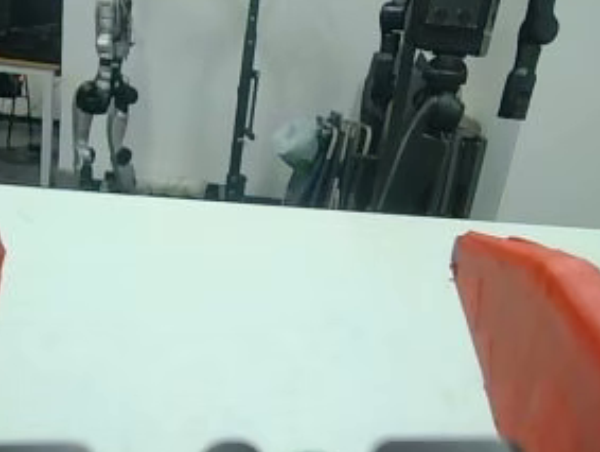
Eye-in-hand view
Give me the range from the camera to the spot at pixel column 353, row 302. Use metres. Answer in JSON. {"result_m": 0.444}
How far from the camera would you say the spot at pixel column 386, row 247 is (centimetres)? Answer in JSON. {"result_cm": 62.5}
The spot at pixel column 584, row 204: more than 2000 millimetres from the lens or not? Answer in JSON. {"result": true}
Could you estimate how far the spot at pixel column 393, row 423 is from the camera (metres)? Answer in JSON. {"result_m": 0.285}
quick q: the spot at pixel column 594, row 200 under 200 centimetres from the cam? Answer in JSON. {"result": false}
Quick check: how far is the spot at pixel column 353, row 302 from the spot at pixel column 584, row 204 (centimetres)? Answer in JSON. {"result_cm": 269.5}
